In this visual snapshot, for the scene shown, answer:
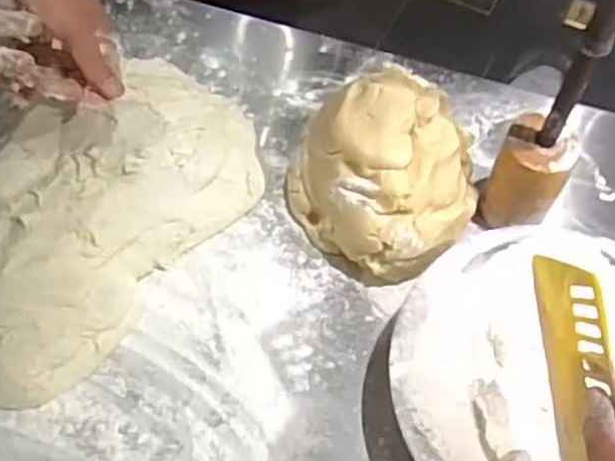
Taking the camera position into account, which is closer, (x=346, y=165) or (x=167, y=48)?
(x=346, y=165)

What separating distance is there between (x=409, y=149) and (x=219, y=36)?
1.115 ft

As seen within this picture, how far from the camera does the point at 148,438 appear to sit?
61.5 cm

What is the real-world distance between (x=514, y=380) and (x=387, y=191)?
0.201 meters

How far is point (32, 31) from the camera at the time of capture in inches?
23.04

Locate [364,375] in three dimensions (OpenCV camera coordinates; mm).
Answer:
(52, 133, 643)

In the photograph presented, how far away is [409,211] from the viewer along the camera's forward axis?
0.632m

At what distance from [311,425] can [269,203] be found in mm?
237

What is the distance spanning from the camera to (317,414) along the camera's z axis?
624 mm

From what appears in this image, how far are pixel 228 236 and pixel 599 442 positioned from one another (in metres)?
0.428

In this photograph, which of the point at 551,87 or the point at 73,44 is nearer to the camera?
the point at 73,44

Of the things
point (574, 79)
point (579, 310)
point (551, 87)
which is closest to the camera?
point (579, 310)

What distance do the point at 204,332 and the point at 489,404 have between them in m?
0.268

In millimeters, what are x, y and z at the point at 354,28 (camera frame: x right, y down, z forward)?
(134, -574, 2001)

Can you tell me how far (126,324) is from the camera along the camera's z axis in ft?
2.151

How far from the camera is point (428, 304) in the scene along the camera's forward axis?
0.601 meters

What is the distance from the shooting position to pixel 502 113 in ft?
2.644

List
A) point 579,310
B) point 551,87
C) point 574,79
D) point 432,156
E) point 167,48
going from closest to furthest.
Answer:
point 579,310, point 574,79, point 432,156, point 167,48, point 551,87

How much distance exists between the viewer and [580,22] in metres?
2.003

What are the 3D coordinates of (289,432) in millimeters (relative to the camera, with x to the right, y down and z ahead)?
(-15, 176, 613)

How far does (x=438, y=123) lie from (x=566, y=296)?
245mm

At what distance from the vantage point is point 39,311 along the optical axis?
621 mm

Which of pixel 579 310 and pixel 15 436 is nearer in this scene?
pixel 579 310
